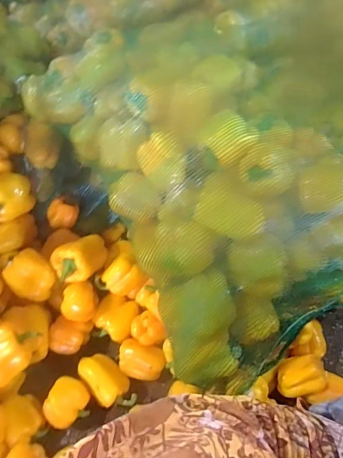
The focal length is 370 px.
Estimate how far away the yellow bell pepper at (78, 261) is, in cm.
76.5
